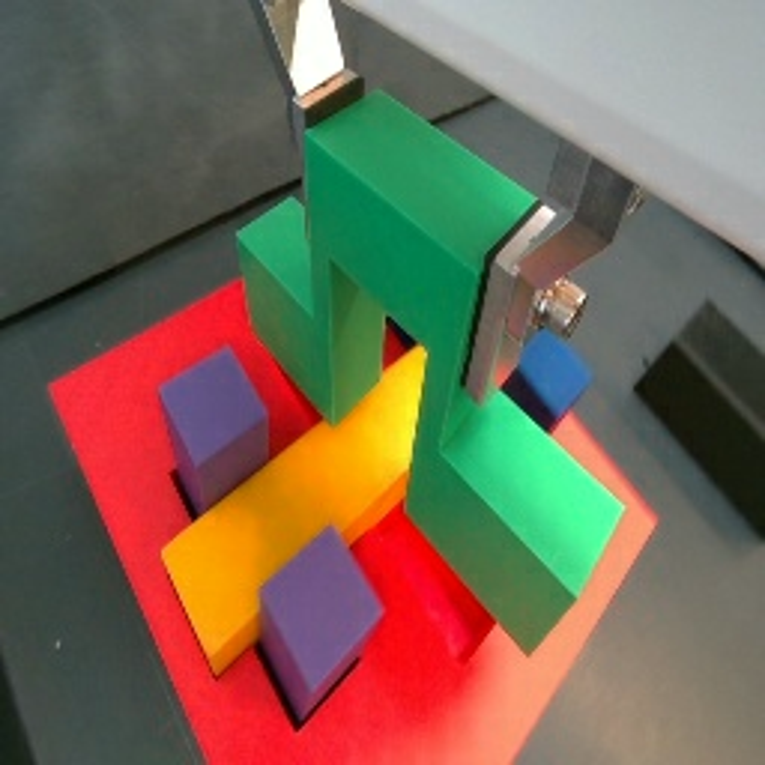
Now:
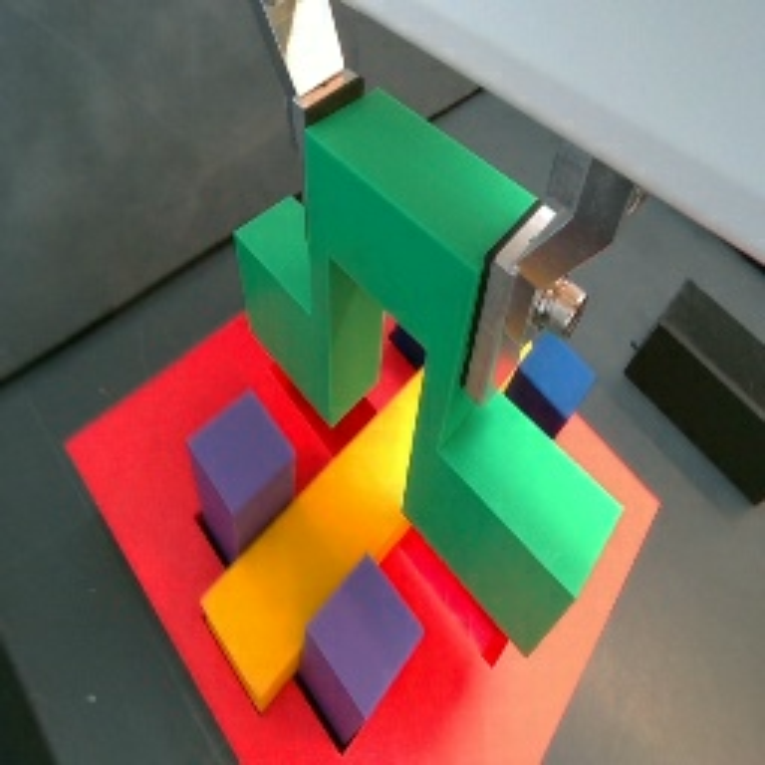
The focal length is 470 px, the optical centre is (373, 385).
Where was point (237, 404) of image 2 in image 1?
[213, 358]
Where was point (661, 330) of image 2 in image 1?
[675, 348]
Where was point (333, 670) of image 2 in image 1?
[283, 636]
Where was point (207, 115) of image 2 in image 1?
[221, 83]
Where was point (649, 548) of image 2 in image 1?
[646, 569]
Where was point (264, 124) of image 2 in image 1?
[279, 98]
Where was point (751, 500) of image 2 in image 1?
[757, 530]
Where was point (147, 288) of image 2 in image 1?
[151, 249]
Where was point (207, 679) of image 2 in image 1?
[166, 636]
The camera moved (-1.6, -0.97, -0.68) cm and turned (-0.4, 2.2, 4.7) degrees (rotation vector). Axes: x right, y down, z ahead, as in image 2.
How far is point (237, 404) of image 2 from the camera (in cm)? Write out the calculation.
Same point in image 1: (213, 358)
Lens distortion: small
With the camera's turn undone = (213, 358) rotated by (0.4, -2.2, -4.7) degrees = (191, 368)
Shift in x = 191 - 237 = -46 px
Pixels from centre = 191 - 373 = -182 px
Depth = (focal length * move right - pixels from centre * move ahead) / shift = (470 * (-1.6) - (-182) * (-0.68)) / (-46) = (-752 - 123.76) / (-46) = -875.76 / (-46) = 19.0 cm
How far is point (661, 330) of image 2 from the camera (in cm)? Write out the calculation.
Same point in image 1: (675, 348)
Lens distortion: small, but non-square pixels can throw off triangulation
Estimated depth ≈ 35.1 cm
